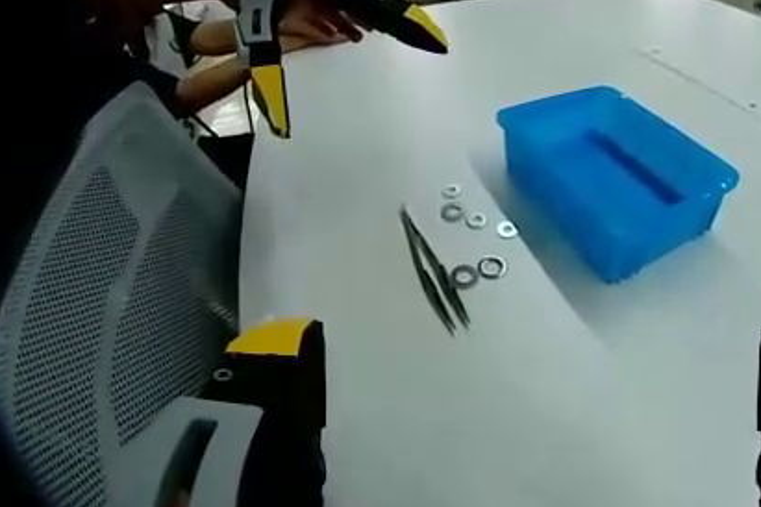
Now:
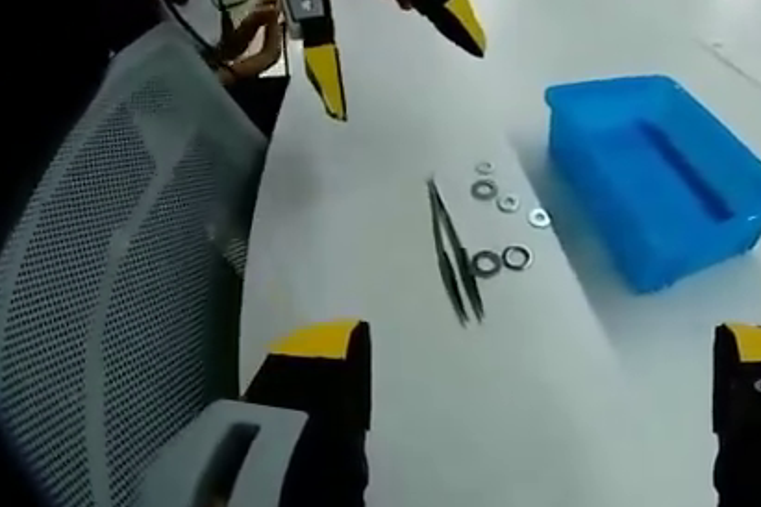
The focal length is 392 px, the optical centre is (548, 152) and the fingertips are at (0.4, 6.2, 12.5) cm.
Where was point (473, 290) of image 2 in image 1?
[456, 301]
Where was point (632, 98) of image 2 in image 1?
[579, 111]
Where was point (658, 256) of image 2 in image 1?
[621, 246]
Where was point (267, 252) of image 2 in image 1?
[256, 295]
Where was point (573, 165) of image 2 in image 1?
[531, 178]
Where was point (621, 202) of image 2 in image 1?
[579, 202]
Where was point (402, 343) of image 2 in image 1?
[396, 356]
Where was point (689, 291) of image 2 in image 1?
[656, 275]
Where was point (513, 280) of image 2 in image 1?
[491, 287]
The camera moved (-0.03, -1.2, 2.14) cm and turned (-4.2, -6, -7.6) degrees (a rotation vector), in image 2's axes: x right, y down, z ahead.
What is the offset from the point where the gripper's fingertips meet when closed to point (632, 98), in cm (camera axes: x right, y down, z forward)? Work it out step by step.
In image 1: (579, 111)
Lens distortion: small
With the camera's turn undone = (579, 111) rotated by (4.2, 6, 7.6) degrees = (628, 88)
Parallax in y = 88 - 98 = -10 px
Pixels from centre = 88 - 152 = -64 px
Depth = (focal length * move down - pixels from centre * move ahead) / parallax = (392 * (-1.2) - (-64) * 2.14) / (-10) = (-470.4 - (-136.96)) / (-10) = -333.44 / (-10) = 33.3 cm
Right of the camera: about 7.3 cm
Down from the camera: about -4.7 cm
From the fingertips = (right, down, depth) - fingertips = (7.3, -4.7, 33.3) - (0.4, 6.2, 12.5) = (6.9, -10.9, 20.8) cm
Would the fingertips close on that exact spot? no
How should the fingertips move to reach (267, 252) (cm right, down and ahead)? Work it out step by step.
In image 1: (256, 295)
Lens distortion: too large to triangulate
Depth by eye: about 21.4 cm
Right of the camera: about -19.4 cm
Down from the camera: about 6.9 cm
From the fingertips = (right, down, depth) - fingertips = (-19.4, 6.9, 21.4) - (0.4, 6.2, 12.5) = (-19.8, 0.7, 8.9) cm
Would the fingertips close on that exact spot? no
